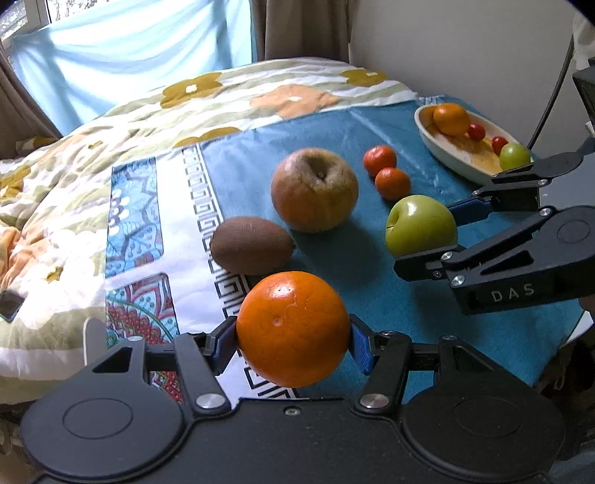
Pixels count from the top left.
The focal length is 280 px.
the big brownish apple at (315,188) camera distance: 200 mm
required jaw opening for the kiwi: 45 mm
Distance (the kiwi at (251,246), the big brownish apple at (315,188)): 63 mm
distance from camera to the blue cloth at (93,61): 863 mm
